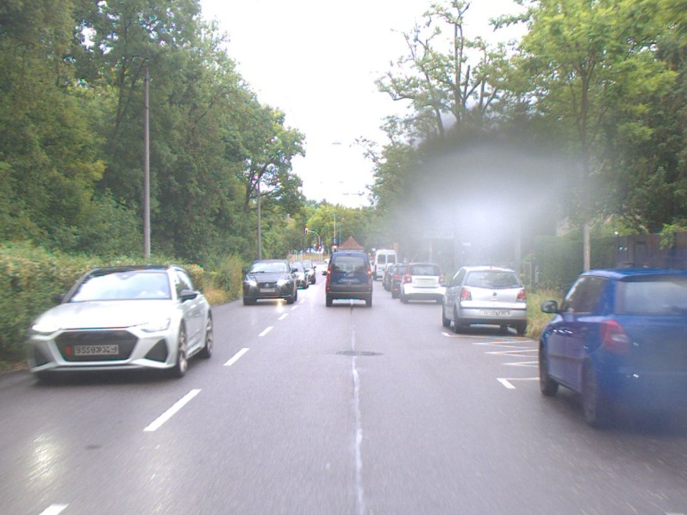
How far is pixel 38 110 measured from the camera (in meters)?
42.5

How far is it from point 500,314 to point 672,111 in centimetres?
1071

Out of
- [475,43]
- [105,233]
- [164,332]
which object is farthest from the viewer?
[475,43]

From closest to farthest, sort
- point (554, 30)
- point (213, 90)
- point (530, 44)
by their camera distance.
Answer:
point (554, 30), point (530, 44), point (213, 90)

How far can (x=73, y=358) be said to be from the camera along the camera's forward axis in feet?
45.4

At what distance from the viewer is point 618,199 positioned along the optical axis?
1288 inches

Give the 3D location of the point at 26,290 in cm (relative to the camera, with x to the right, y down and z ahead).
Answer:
(-473, 47, 1556)

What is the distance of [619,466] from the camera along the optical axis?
7.86 m

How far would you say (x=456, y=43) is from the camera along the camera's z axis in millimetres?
48368

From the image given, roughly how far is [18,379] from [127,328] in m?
1.67

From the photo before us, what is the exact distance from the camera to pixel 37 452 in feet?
27.7

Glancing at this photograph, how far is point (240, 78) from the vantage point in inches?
2598

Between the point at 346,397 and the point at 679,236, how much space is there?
1663 centimetres

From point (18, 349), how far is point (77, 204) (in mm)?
29738

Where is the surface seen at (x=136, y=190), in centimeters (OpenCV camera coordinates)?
(-1160, -358, 5819)

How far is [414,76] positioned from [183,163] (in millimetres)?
17704

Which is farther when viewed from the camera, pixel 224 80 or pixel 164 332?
pixel 224 80

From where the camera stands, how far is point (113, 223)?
47.9m

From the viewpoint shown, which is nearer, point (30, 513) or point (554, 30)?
point (30, 513)

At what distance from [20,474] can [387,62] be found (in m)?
42.8

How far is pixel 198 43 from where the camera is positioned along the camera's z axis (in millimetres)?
56403

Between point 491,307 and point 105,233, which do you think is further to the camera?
point 105,233

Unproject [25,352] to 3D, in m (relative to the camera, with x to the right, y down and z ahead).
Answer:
(-5.13, 1.47, 16.86)
